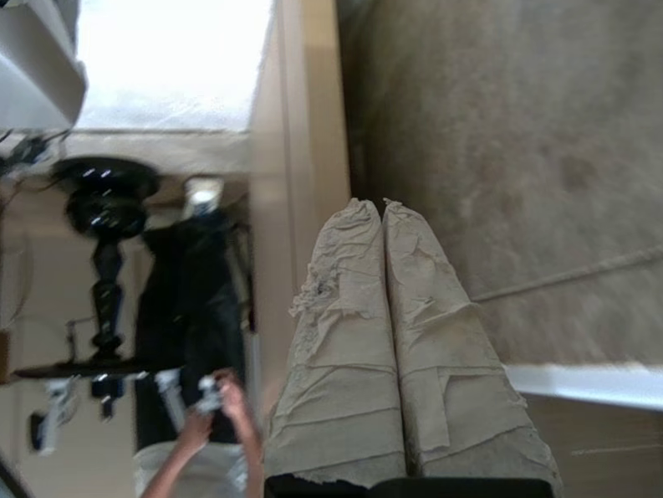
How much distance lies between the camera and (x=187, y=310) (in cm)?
148.9

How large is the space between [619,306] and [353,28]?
715 millimetres

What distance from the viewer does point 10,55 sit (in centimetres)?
54.6

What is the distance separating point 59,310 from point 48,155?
1.699 ft

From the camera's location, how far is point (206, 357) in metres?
1.437

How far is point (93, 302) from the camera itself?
4.478 ft

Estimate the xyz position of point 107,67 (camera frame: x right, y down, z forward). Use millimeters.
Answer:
(-408, -330, 976)

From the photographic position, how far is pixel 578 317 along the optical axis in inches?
14.04

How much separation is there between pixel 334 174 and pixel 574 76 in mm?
301

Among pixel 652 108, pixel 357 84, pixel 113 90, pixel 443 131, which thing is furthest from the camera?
pixel 113 90

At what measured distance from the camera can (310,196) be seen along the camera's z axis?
2.053ft

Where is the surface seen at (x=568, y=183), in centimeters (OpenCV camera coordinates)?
(16.0, -4.4, 36.2)

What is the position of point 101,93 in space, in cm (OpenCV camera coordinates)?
(-45.3, -30.7, 105.7)

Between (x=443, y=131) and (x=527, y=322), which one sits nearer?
(x=527, y=322)

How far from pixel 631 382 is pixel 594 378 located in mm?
34

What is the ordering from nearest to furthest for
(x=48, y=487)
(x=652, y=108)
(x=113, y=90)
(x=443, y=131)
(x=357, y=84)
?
(x=652, y=108)
(x=443, y=131)
(x=357, y=84)
(x=113, y=90)
(x=48, y=487)

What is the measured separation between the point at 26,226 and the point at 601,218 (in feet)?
5.563

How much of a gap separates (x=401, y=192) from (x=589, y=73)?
1.188 ft

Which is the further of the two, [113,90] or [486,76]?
[113,90]

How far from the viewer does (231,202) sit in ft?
5.389

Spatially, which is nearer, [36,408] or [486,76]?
[486,76]

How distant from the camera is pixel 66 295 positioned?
158.9 centimetres

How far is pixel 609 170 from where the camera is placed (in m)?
0.323
